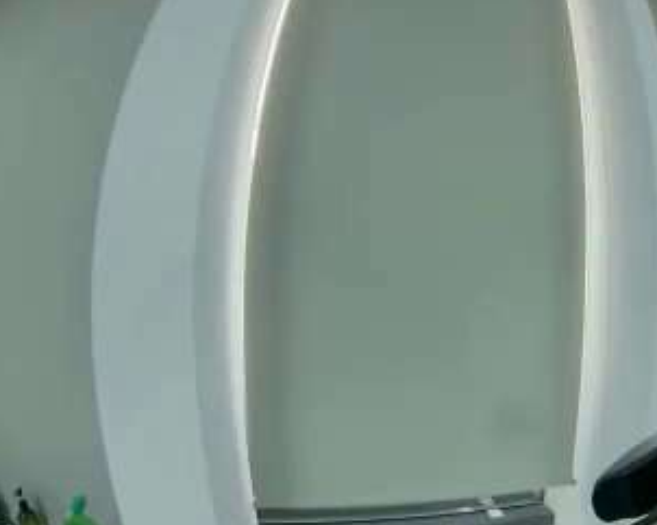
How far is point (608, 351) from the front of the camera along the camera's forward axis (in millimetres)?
516

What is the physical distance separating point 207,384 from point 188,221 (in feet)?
0.786

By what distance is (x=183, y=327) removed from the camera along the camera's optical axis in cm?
49.1

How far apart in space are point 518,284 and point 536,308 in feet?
0.209

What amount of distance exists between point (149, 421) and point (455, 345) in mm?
548

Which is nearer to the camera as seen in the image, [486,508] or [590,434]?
[590,434]

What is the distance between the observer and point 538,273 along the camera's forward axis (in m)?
0.597

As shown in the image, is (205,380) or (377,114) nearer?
(205,380)

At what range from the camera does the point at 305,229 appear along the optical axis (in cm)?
67.5

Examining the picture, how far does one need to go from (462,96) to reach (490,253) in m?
0.358

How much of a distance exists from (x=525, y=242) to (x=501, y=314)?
0.537 feet

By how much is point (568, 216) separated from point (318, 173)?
20.98 inches

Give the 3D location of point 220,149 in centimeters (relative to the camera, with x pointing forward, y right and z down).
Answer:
(54.3, -16.7, -17.5)

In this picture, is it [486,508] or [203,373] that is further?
[486,508]

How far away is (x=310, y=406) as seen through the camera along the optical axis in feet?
1.979

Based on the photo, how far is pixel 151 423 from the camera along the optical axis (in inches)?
18.36

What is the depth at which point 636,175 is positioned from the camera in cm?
52.0

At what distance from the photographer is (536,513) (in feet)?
1.843

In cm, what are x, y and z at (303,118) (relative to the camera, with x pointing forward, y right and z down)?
(72.0, -6.0, -29.5)

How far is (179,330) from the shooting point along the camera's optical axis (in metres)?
0.491

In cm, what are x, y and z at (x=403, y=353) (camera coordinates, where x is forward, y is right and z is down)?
(60.3, 13.8, 17.1)
